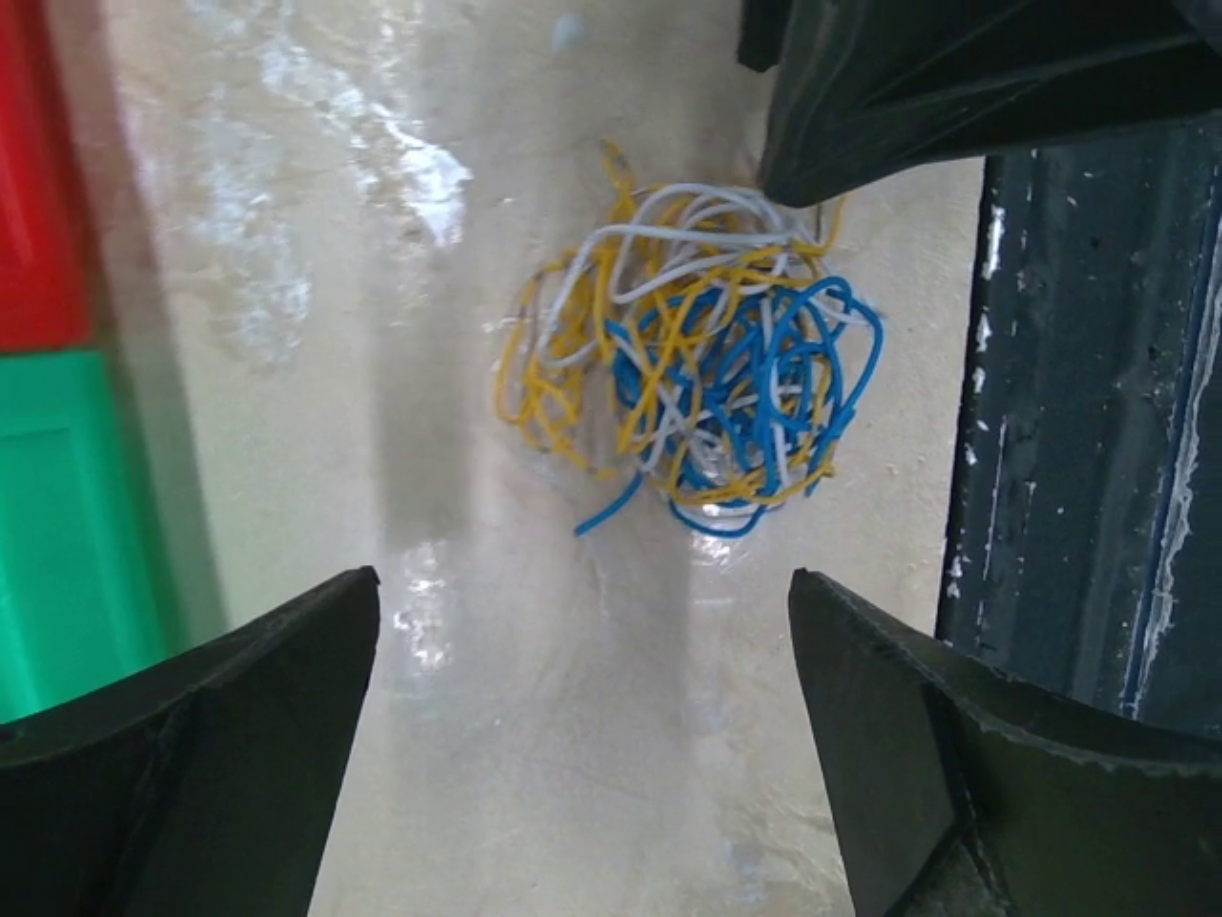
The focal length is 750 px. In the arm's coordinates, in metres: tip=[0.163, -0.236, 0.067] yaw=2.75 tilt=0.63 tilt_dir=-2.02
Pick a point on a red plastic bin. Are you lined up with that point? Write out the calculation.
Red plastic bin: pixel (44, 224)
Going straight down, the gripper lands at: (581, 511)
Error right in the picture ~ -0.108 m
Error up in the picture ~ 0.070 m
Picture right, in the arm's axes = (cos(yaw), sin(yaw)) = (cos(2.75), sin(2.75)) = (-0.924, 0.382)
Picture up, in the arm's axes = (-sin(yaw), cos(yaw)) = (-0.382, -0.924)
Move = error right * picture right + error up * picture up = -0.108 * (-0.924, 0.382) + 0.070 * (-0.382, -0.924) = (0.073, -0.106) m
New position = tip + move = (0.163, -0.236) + (0.073, -0.106) = (0.236, -0.342) m
Length of the move = sqrt(0.073**2 + (-0.106)**2) = 0.129 m
Lined up (within 0.02 m)? 0.129 >= 0.02, so no
